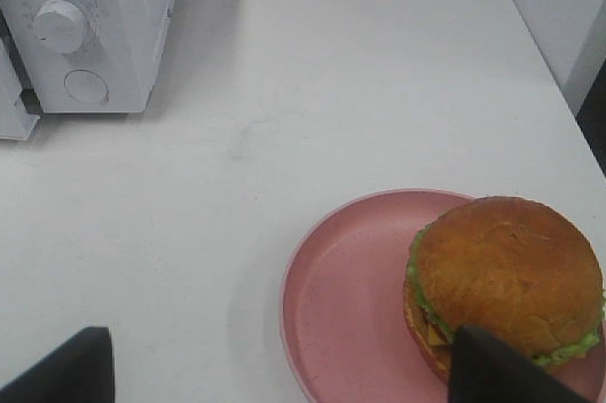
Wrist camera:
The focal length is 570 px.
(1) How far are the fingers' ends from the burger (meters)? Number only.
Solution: 0.212
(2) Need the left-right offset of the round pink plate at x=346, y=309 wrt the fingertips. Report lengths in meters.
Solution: 0.048 to the right
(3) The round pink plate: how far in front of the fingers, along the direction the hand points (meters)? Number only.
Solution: 0.240
